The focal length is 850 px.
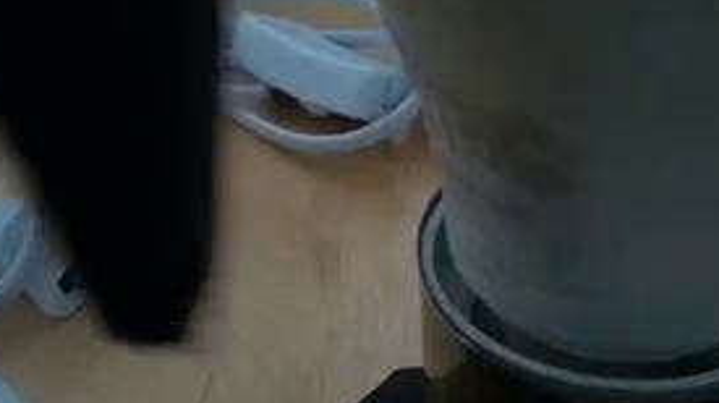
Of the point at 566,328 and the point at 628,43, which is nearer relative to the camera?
the point at 628,43

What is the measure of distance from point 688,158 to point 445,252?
0.102ft

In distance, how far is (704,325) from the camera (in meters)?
0.07

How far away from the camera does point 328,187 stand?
9.00 inches

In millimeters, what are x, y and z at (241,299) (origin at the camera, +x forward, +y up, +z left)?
(192, -22, 25)

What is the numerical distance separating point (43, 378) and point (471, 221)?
0.420ft

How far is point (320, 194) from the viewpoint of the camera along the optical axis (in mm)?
226

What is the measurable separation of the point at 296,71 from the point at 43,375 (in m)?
0.11

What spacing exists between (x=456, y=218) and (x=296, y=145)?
167 mm

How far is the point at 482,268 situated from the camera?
7.2 centimetres

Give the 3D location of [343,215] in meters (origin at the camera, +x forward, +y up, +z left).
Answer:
(0.219, -0.004, 0.003)

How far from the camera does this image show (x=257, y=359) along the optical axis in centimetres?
17.7

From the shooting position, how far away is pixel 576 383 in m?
0.07

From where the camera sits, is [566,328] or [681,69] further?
[566,328]

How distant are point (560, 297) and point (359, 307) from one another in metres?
0.13

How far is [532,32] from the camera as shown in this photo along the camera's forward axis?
0.05 metres

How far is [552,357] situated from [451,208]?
0.051 ft

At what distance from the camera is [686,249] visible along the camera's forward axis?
5.9 cm

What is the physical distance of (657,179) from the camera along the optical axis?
2.14 inches

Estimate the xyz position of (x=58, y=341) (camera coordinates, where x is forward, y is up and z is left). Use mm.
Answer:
(180, -28, 59)
